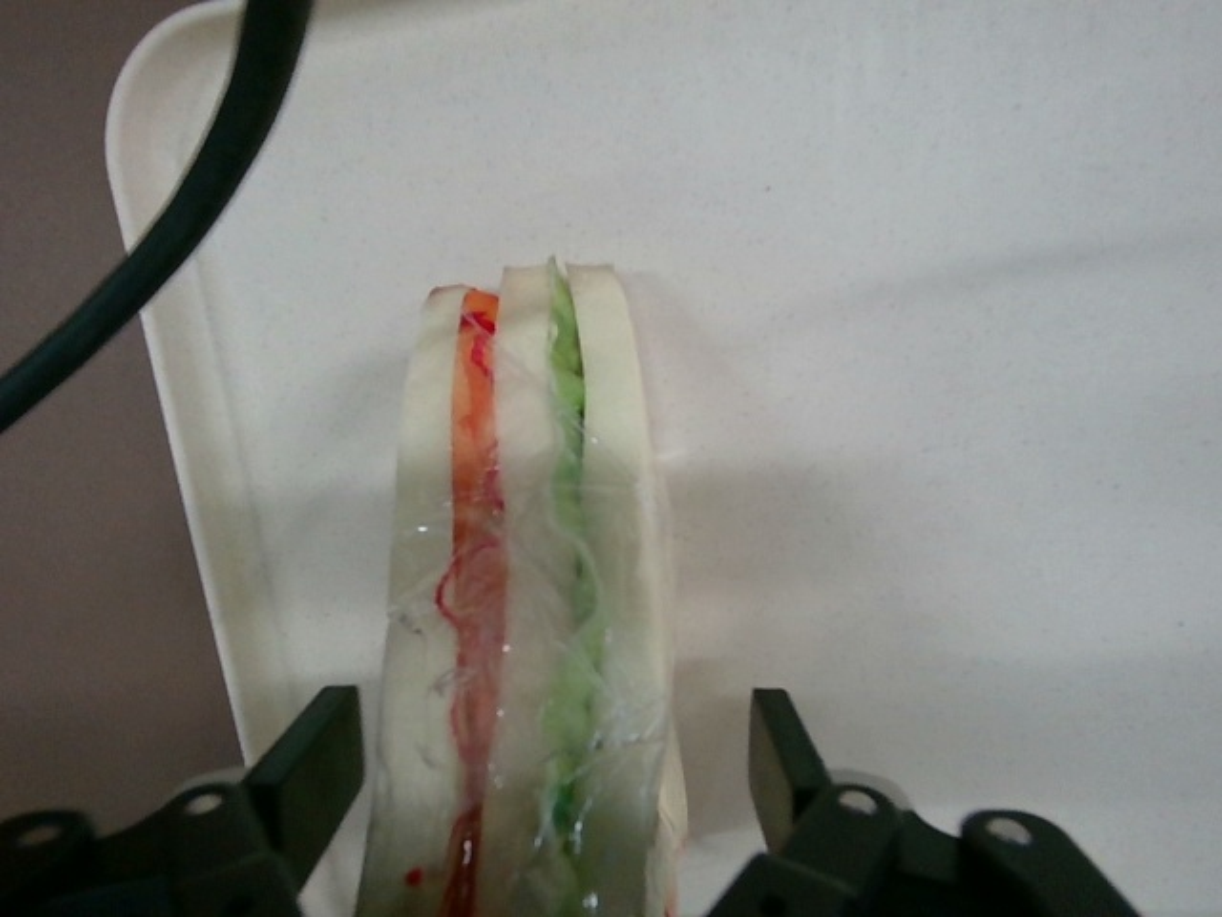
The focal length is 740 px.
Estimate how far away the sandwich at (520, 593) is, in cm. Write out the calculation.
Real span ≈ 5.0 cm
Endpoints: (389, 582), (669, 607)
Span in the image = √((669 − 389)² + (607 − 582)²) = 281 px
Distance = focal length × real span ÷ span in the image = 740 × 5.0 ÷ 281 = 13.2 cm
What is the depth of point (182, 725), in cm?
22.1
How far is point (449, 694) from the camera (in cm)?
12.5
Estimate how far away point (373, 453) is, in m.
0.194
